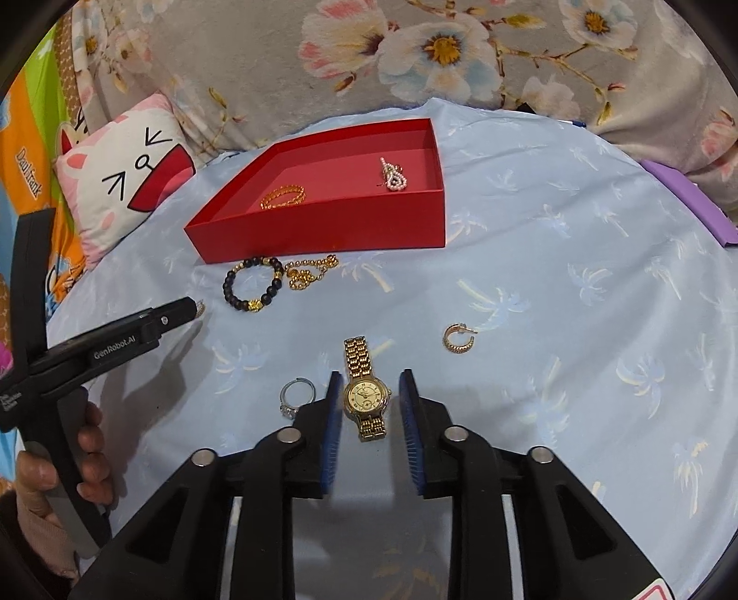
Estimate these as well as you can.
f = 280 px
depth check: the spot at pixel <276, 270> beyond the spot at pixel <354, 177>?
no
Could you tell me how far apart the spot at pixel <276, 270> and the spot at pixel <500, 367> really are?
I'd say 179 mm.
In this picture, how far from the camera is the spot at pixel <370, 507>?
Looks like 106 mm.
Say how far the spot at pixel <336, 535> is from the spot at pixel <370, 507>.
Just about 21 mm.
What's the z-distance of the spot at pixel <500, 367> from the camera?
The depth is 141 mm.
